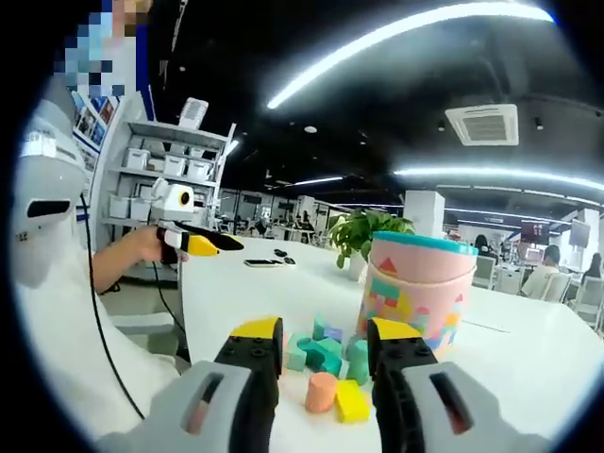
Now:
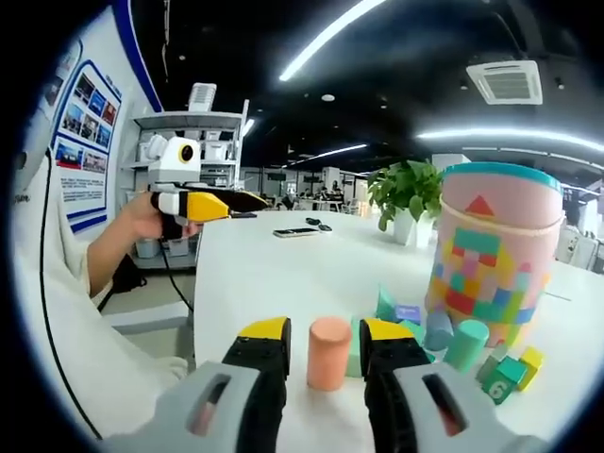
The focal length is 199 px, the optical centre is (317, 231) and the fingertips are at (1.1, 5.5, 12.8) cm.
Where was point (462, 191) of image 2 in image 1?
[379, 252]
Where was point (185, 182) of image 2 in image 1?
[182, 221]
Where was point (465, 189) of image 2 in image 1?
[380, 251]
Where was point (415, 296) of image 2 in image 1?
[343, 322]
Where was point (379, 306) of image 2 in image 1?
[315, 327]
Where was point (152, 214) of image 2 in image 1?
[156, 244]
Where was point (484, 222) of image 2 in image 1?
[390, 277]
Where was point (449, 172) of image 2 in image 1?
[374, 235]
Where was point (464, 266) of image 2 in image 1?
[376, 305]
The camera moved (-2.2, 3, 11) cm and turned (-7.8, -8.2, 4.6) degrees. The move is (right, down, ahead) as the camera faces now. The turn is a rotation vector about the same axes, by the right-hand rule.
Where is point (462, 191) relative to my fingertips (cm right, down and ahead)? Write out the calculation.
Same point in image 1: (379, 252)
Lens distortion: too large to triangulate
Depth by eye ≈ 17.6 cm
Right of the camera ≈ 16.3 cm
Down from the camera ≈ -4.5 cm
From the fingertips = (right, down, depth) − fingertips = (16.3, -4.5, 17.6) − (1.1, 5.5, 12.8) = (15.2, -10.0, 4.8) cm
Between the fingers? no
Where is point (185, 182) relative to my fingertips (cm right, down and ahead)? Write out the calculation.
Same point in image 1: (182, 221)
Lens distortion: too large to triangulate
Depth by eye ≈ 22.5 cm
Right of the camera ≈ -18.4 cm
Down from the camera ≈ -6.7 cm
From the fingertips = (right, down, depth) − fingertips = (-18.4, -6.7, 22.5) − (1.1, 5.5, 12.8) = (-19.5, -12.2, 9.7) cm
Between the fingers? no
